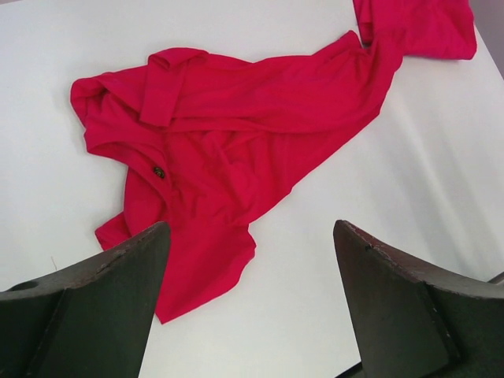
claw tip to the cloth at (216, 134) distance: 332 millimetres
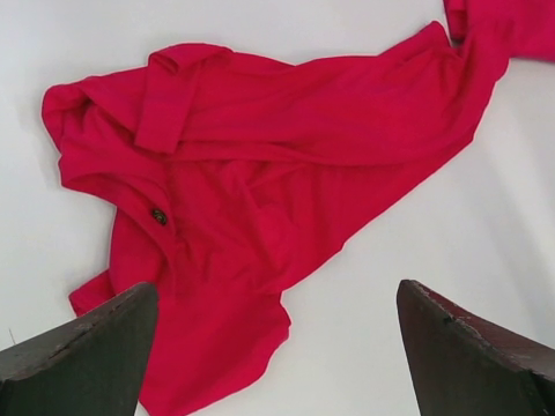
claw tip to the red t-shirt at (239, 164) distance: 350 millimetres
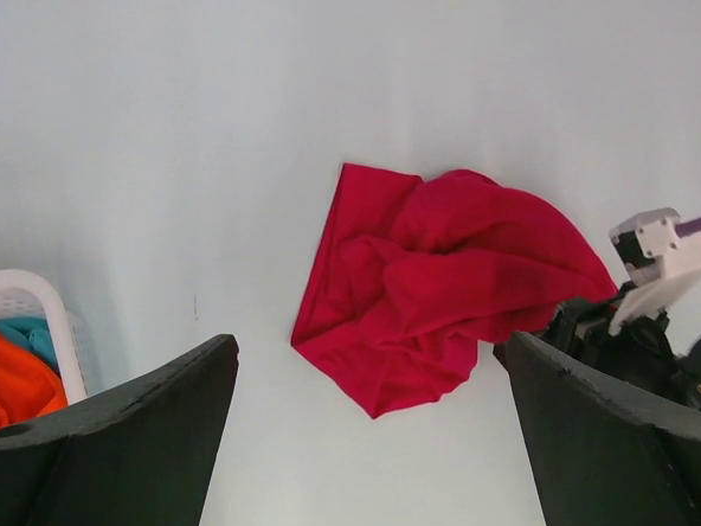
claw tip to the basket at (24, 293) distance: 342 millimetres
